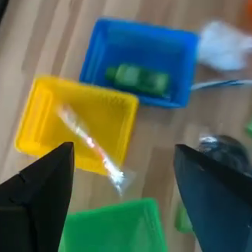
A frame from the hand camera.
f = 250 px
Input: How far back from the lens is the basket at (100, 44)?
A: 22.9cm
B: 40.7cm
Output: B
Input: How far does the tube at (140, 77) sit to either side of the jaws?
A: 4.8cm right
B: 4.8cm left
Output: A
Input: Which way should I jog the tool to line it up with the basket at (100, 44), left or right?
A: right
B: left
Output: B
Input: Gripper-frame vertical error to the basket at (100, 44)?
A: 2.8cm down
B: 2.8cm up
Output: B
